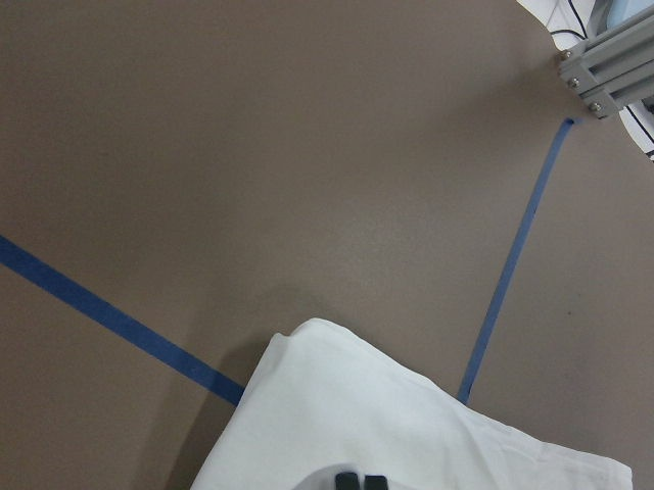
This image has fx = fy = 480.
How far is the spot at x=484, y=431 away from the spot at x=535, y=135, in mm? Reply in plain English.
The 3D distance between the spot at x=484, y=431 and the spot at x=535, y=135 comes to 247 mm.
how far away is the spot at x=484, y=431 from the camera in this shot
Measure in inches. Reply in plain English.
From the lens, the spot at x=484, y=431 is about 12.7 in away.
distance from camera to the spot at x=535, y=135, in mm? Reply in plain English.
The z-distance from the camera to the spot at x=535, y=135 is 406 mm.
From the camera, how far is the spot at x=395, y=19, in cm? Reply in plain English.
The spot at x=395, y=19 sits 35.3 cm from the camera.
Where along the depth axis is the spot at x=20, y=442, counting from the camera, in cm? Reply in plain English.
The spot at x=20, y=442 appears at a camera distance of 20.4 cm.
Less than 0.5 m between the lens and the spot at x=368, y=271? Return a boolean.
True
